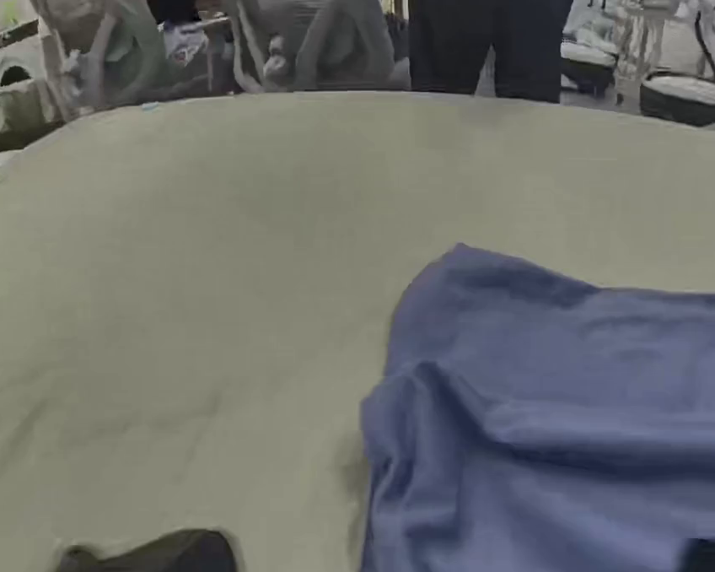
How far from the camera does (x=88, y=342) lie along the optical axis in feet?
1.02

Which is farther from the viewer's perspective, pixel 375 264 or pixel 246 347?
pixel 375 264

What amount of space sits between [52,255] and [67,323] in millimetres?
146

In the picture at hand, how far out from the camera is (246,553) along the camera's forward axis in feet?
0.59

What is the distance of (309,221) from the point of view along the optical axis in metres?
0.43

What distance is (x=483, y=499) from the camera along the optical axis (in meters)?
0.19

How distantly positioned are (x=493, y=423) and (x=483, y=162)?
406mm

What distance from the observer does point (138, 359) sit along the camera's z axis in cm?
29.1

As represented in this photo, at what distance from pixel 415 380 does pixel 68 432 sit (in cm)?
20.3

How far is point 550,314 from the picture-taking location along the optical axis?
0.28 metres

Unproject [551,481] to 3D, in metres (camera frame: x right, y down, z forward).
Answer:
(0.083, 0.086, 0.187)

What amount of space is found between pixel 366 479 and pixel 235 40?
1226 millimetres

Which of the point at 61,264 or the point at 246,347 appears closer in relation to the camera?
the point at 246,347

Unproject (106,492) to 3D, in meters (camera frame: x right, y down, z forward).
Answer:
(-0.130, 0.098, 0.209)

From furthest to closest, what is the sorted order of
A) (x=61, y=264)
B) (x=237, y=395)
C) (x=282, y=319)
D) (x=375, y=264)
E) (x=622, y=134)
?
(x=622, y=134), (x=61, y=264), (x=375, y=264), (x=282, y=319), (x=237, y=395)

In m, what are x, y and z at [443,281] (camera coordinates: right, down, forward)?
(0.054, -0.003, 0.301)

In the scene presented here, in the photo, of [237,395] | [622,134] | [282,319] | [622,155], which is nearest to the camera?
[237,395]

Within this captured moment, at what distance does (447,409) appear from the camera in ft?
0.68

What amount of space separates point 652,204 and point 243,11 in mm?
1051

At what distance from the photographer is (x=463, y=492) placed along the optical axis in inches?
7.41

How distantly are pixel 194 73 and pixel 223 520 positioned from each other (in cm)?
151.2

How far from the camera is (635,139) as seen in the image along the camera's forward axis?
2.102 ft

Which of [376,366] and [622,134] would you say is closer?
[376,366]
